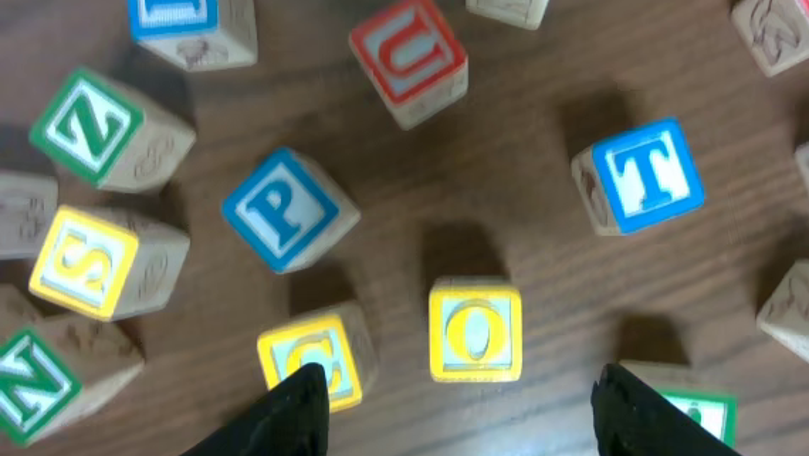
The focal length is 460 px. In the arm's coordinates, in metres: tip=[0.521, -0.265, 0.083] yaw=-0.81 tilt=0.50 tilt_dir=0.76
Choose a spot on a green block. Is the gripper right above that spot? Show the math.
Green block: at (87, 127)
Where the gripper would land: (454, 339)
Error right in the picture ≈ -0.123 m
Error up in the picture ≈ 0.069 m
Picture right, in the arm's axes = (cos(yaw), sin(yaw)) = (cos(-0.81), sin(-0.81)) = (0.689, -0.724)
Picture up, in the arm's axes = (-sin(yaw), cos(yaw)) = (0.724, 0.689)
Move = error right * picture right + error up * picture up = -0.123 * (0.689, -0.724) + 0.069 * (0.724, 0.689) = (-0.035, 0.137) m
Target = tip + move = (0.521, -0.265) + (-0.035, 0.137) = (0.486, -0.128) m
Distance to move = sqrt((-0.035)^2 + 0.137^2) = 0.141 m
Lined up (within 0.02 m)? 0.141 >= 0.02, so no
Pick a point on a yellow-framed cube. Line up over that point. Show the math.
Yellow-framed cube: at (474, 304)
Where the gripper would land: (454, 339)
Error right in the picture ≈ 0.007 m
Error up in the picture ≈ 0.011 m
Picture right, in the arm's axes = (cos(yaw), sin(yaw)) = (cos(-0.81), sin(-0.81)) = (0.689, -0.724)
Picture up, in the arm's axes = (-sin(yaw), cos(yaw)) = (0.724, 0.689)
Move = error right * picture right + error up * picture up = 0.007 * (0.689, -0.724) + 0.011 * (0.724, 0.689) = (0.013, 0.003) m
Target = tip + move = (0.521, -0.265) + (0.013, 0.003) = (0.534, -0.262) m
Distance to move = sqrt(0.013^2 + 0.003^2) = 0.013 m
Lined up before the move (within 0.02 m)? 0.013 < 0.02, so yes
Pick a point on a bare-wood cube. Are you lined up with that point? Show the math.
Bare-wood cube: at (26, 189)
Where the gripper would land: (454, 339)
Error right in the picture ≈ -0.159 m
Error up in the picture ≈ 0.051 m
Picture right, in the arm's axes = (cos(yaw), sin(yaw)) = (cos(-0.81), sin(-0.81)) = (0.689, -0.724)
Picture up, in the arm's axes = (-sin(yaw), cos(yaw)) = (0.724, 0.689)
Move = error right * picture right + error up * picture up = -0.159 * (0.689, -0.724) + 0.051 * (0.724, 0.689) = (-0.073, 0.150) m
Target = tip + move = (0.521, -0.265) + (-0.073, 0.150) = (0.448, -0.115) m
Distance to move = sqrt((-0.073)^2 + 0.150^2) = 0.167 m
Lined up (within 0.02 m)? 0.167 >= 0.02, so no
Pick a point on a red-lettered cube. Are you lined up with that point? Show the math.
Red-lettered cube: at (408, 50)
Where the gripper would land: (454, 339)
Error right in the picture ≈ -0.016 m
Error up in the picture ≈ 0.094 m
Picture right, in the arm's axes = (cos(yaw), sin(yaw)) = (cos(-0.81), sin(-0.81)) = (0.689, -0.724)
Picture up, in the arm's axes = (-sin(yaw), cos(yaw)) = (0.724, 0.689)
Move = error right * picture right + error up * picture up = -0.016 * (0.689, -0.724) + 0.094 * (0.724, 0.689) = (0.057, 0.076) m
Target = tip + move = (0.521, -0.265) + (0.057, 0.076) = (0.578, -0.189) m
Distance to move = sqrt(0.057^2 + 0.076^2) = 0.095 m
Lined up (within 0.02 m)? 0.095 >= 0.02, so no
